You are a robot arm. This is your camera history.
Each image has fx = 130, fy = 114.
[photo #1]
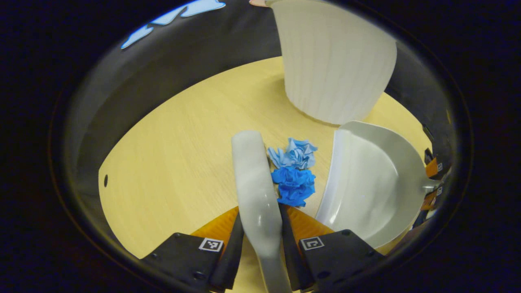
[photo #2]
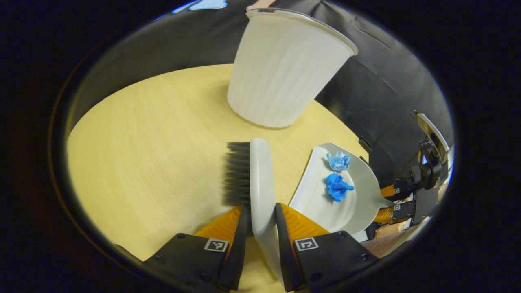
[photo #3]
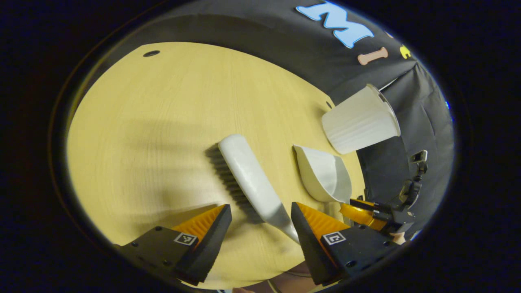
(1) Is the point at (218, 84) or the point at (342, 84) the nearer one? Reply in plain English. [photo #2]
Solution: The point at (218, 84) is the nearer one.
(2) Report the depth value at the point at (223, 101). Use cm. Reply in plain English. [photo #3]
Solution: I'd say 24.1 cm.
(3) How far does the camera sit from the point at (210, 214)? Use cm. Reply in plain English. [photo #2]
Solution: Depth: 16.2 cm.
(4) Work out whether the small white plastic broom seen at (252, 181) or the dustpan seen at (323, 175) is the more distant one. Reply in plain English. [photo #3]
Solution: The dustpan.
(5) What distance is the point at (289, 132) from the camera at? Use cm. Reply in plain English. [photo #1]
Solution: 22.3 cm.
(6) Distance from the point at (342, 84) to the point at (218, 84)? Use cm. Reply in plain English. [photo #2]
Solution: Roughly 73.8 cm.
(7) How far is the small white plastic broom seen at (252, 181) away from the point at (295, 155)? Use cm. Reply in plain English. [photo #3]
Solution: approx 17.5 cm
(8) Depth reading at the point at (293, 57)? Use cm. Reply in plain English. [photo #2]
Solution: I'd estimate 14.5 cm.
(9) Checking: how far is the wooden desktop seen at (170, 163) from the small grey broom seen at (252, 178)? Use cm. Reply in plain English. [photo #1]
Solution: Somewhere around 18.7 cm.
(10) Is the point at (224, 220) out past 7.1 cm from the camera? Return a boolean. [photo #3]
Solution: true
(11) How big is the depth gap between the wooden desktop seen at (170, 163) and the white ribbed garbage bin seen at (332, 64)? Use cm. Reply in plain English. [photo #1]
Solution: The wooden desktop seen at (170, 163) is 9.6 cm farther back.
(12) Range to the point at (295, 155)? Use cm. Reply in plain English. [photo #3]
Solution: Maybe 29.8 cm.
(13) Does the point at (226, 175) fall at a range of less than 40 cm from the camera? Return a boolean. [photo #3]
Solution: true
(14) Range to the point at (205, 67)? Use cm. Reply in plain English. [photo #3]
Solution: Depth: 25.3 cm.
